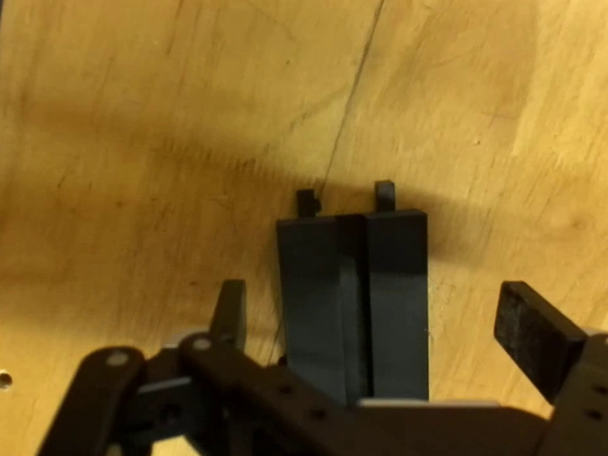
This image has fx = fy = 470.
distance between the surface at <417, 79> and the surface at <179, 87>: 101 millimeters
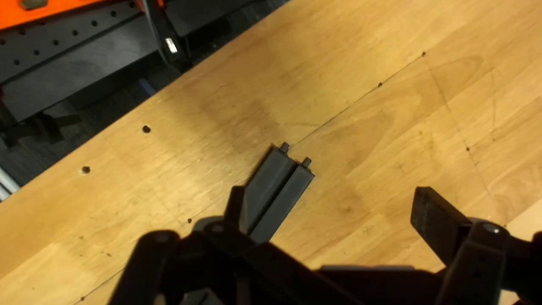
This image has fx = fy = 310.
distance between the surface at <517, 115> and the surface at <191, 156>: 444 millimeters
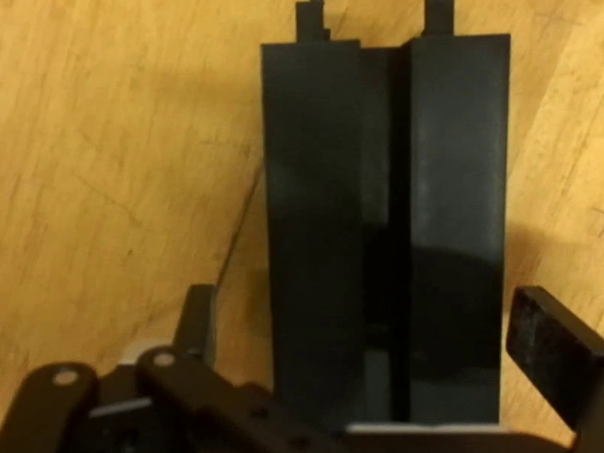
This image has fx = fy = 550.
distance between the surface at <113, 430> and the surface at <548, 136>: 152 millimeters
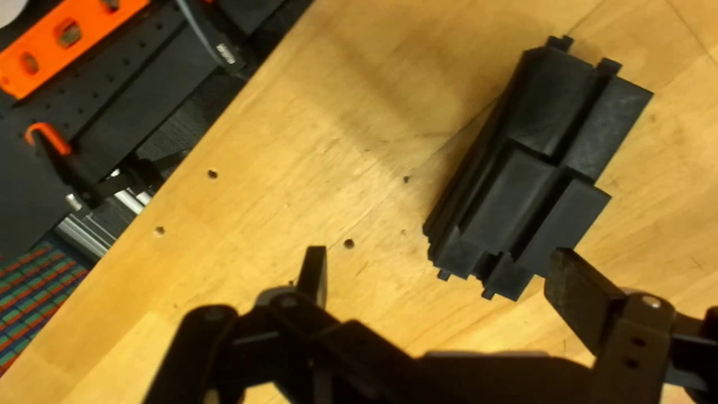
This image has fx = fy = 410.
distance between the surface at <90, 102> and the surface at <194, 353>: 435 millimeters
